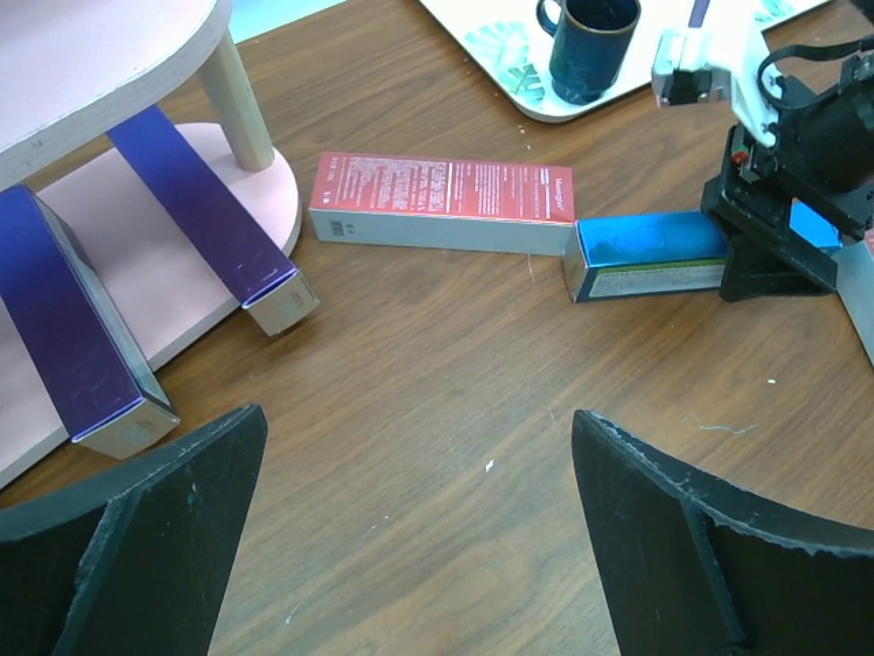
Input: In a selfie-style mirrored version of this photo, is the dark mug located at (594, 41) on the right side?
Output: no
Input: If the centre marker had to be moved to sit on the dark mug located at (594, 41), should the marker go right or left?
Output: right
